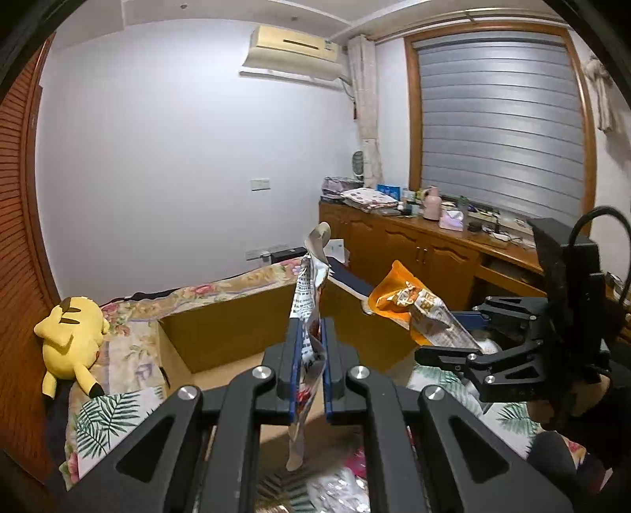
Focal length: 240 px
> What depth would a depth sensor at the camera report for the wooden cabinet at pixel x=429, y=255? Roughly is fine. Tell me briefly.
Roughly 1.4 m from the viewpoint.
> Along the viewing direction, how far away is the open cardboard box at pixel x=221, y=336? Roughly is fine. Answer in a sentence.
The open cardboard box at pixel x=221, y=336 sits about 0.4 m away.
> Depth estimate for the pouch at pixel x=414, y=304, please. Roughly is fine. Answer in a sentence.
It's 0.2 m away.
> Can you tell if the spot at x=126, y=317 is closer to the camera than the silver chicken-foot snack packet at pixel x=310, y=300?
no
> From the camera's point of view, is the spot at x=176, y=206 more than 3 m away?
no
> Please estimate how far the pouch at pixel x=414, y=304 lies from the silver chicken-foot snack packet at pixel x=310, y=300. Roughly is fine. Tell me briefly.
Approximately 0.1 m.
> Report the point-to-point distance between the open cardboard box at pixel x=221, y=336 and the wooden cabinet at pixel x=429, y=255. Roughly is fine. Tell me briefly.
Somewhere around 1.4 m.
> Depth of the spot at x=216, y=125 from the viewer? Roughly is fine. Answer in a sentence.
It's 1.6 m away.
